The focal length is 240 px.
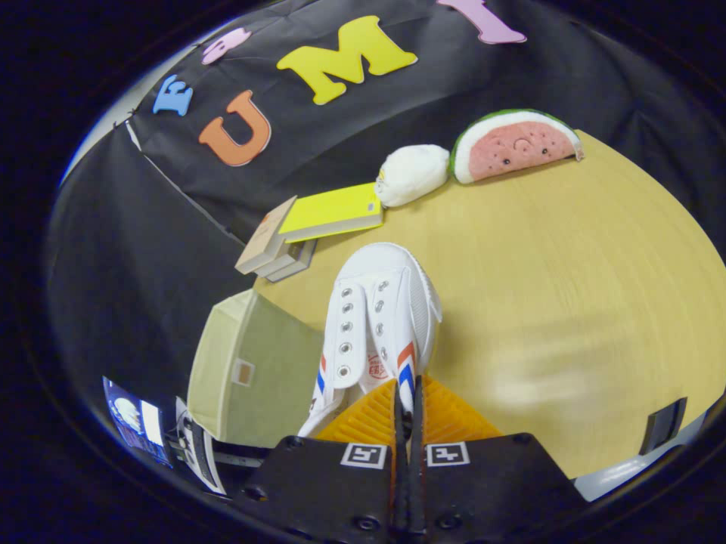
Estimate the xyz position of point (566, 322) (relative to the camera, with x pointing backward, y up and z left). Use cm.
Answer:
(-21.5, -7.2, -24.4)

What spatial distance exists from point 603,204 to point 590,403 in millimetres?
377

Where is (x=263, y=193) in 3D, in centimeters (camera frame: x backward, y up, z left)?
(-90.8, 36.7, 42.8)

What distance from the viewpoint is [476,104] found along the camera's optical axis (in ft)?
1.635

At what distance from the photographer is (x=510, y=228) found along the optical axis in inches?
13.84

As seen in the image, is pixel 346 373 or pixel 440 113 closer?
pixel 346 373

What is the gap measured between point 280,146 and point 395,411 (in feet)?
3.052

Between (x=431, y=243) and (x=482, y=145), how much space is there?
0.857ft

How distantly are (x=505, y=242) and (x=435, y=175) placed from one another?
24.6 cm

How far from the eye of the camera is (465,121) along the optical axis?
0.558m

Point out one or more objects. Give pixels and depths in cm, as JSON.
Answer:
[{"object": "pale green storage box", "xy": [251, 374], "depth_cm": 28.9}, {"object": "white canvas shoe", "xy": [379, 317], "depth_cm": 15.6}, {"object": "white plush", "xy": [413, 174], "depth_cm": 48.2}, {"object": "watermelon-slice plush", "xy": [516, 145], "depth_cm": 34.9}, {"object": "wooden table", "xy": [568, 302], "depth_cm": 22.6}]

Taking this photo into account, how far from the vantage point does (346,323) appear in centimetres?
15.7

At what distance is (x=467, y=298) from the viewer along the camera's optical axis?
326mm

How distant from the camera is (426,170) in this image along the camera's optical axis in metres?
0.473

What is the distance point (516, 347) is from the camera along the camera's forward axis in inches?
9.48

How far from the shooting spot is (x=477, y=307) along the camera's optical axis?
1.012 ft

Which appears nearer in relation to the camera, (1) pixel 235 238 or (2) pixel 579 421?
(2) pixel 579 421
